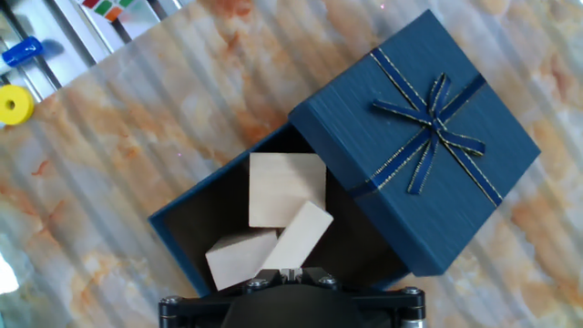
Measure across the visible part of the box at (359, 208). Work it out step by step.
True size ≈ 14.8 cm
Endpoints: (289, 116), (407, 272)
Size in the image = √((407 − 289)² + (272 − 116)²) = 196 px
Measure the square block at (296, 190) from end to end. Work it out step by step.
True size ≈ 5.9 cm
Endpoints: (250, 190), (324, 190)
Size in the image = 324 − 250 = 74 px
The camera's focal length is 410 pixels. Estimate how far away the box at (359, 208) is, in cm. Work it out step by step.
Depth = focal length × true size ÷ size in the image = 410 × 14.8 ÷ 196 = 31.0 cm
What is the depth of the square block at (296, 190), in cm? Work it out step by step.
Depth = focal length × true size ÷ size in the image = 410 × 5.9 ÷ 74 = 32.7 cm
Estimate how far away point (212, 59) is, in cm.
37.9
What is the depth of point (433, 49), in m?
0.328
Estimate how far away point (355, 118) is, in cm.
29.0
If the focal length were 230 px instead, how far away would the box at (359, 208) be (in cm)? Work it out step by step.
Depth = focal length × true size ÷ size in the image = 230 × 14.8 ÷ 196 = 17.4 cm
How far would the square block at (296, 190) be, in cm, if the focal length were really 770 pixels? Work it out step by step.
Depth = focal length × true size ÷ size in the image = 770 × 5.9 ÷ 74 = 61.4 cm
